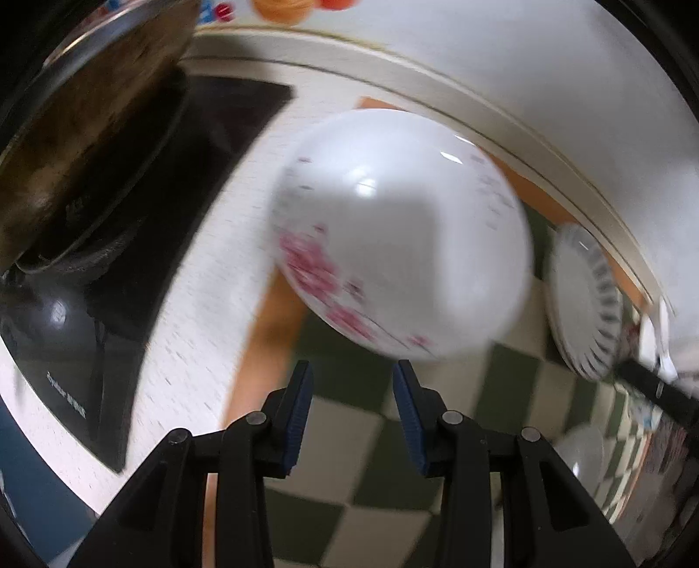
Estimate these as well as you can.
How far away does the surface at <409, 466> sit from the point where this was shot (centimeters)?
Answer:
17.2 cm
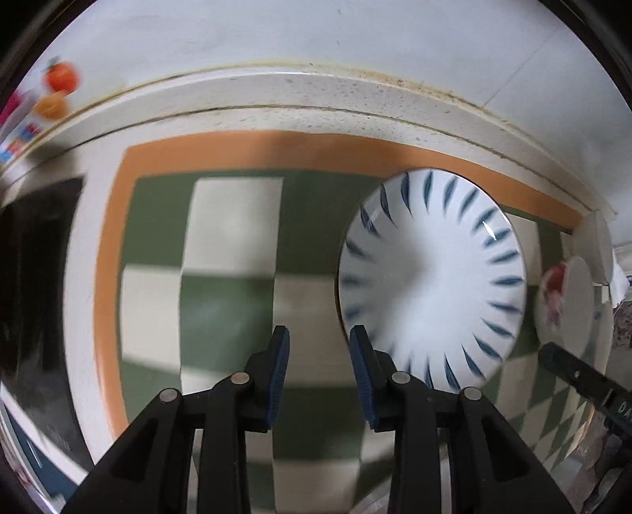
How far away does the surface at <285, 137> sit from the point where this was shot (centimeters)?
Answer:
19.6 cm
